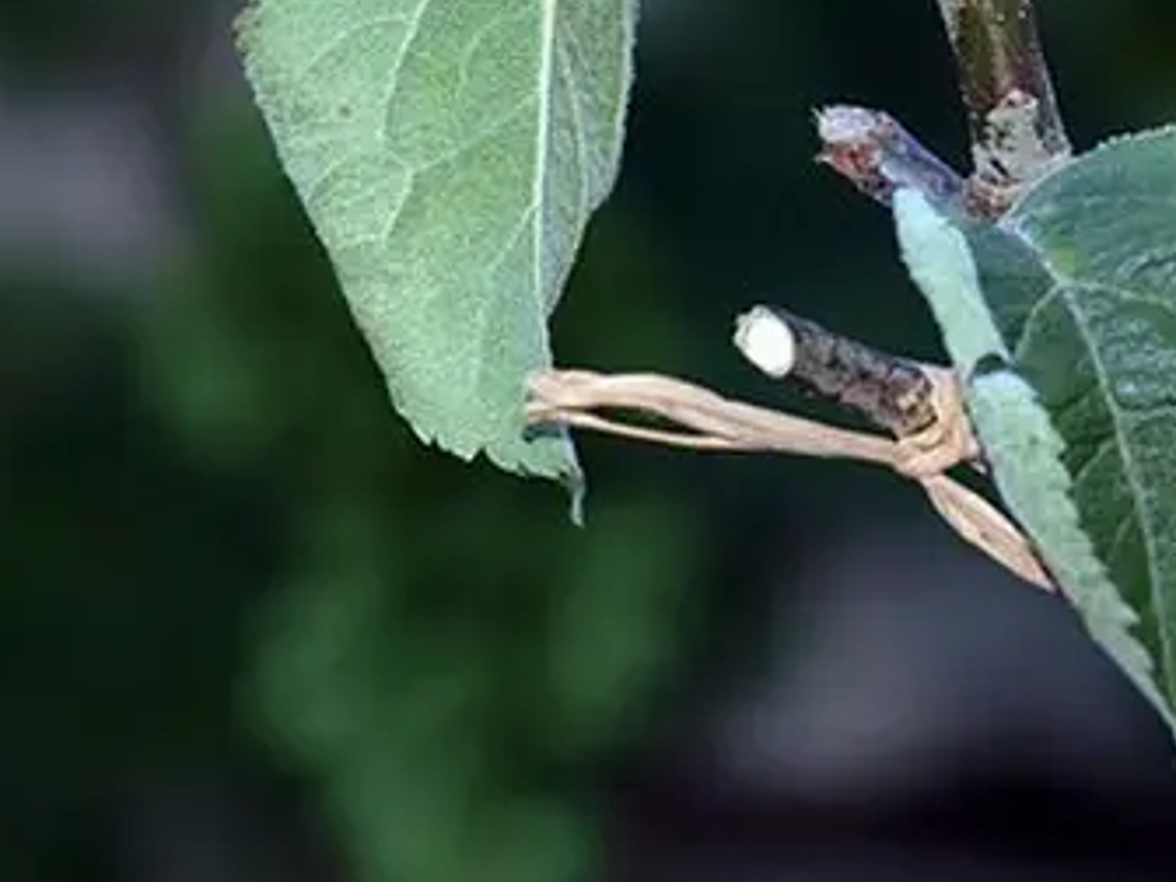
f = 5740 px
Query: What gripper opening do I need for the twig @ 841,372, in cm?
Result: My estimate is 0.5 centimetres.
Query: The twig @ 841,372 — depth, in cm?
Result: Looks like 46.4 centimetres.
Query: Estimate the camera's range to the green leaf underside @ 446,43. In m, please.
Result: That's 0.498 metres.
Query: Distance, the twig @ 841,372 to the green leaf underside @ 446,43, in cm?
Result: About 5.6 centimetres, straight-line.
